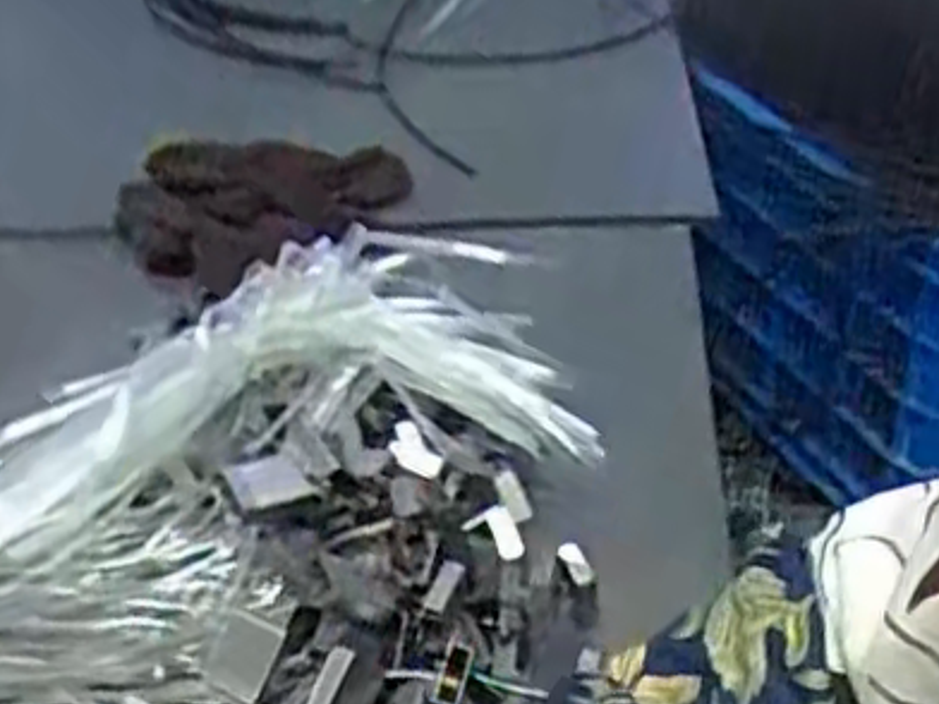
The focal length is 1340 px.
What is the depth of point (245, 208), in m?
0.881
